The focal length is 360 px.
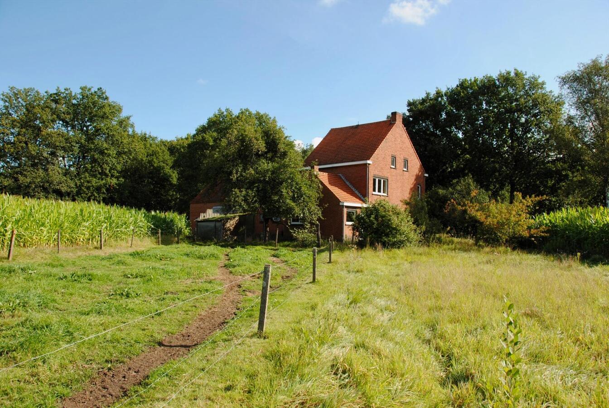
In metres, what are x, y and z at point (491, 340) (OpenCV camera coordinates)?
(3.26, 2.38, 6.27)

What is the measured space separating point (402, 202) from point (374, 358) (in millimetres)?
23483

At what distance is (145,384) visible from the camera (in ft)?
16.2

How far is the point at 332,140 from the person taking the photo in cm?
3394

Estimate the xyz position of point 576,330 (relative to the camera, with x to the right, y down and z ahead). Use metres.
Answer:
(5.11, 2.38, 6.77)

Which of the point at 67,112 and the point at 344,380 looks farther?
the point at 67,112

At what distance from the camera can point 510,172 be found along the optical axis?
35.7 meters

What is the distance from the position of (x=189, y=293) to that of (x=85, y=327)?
3.14 m

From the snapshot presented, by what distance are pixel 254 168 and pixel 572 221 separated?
19434 millimetres

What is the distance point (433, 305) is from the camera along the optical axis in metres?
8.48

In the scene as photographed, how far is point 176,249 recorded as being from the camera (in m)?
19.1

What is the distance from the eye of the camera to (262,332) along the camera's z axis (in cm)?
638

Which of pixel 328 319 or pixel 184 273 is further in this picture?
pixel 184 273

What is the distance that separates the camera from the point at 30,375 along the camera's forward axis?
4.98m

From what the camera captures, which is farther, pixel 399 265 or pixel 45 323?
pixel 399 265

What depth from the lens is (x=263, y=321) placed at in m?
6.46

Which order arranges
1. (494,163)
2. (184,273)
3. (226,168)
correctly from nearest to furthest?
(184,273) < (226,168) < (494,163)

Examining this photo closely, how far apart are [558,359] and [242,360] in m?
5.09

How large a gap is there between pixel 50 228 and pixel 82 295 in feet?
33.7

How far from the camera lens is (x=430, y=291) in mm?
9734

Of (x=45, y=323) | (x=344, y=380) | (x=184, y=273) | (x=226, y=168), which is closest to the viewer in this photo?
(x=344, y=380)

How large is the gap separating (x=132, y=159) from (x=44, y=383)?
4578 centimetres

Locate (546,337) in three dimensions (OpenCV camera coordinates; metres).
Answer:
(4.35, 2.40, 6.46)
